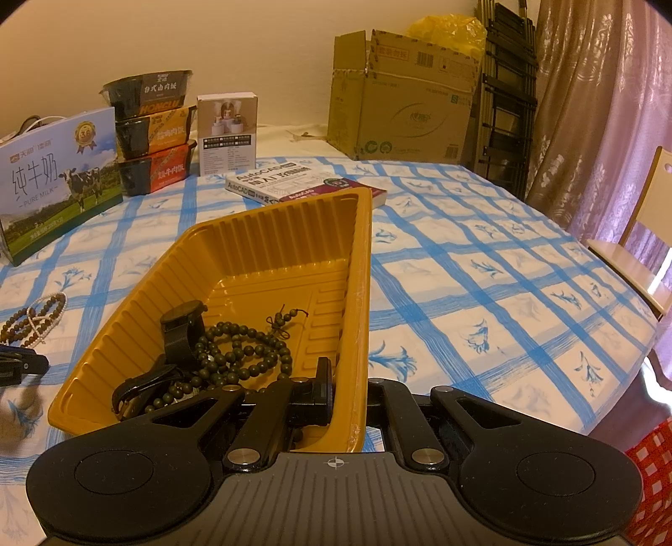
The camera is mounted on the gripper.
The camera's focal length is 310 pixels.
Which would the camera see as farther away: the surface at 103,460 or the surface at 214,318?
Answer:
the surface at 214,318
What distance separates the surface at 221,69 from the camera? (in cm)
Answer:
92.6 centimeters
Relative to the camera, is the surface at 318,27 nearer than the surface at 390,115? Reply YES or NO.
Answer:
NO
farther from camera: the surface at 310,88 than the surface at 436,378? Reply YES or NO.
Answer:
YES
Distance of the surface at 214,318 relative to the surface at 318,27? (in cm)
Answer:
126.1 centimeters
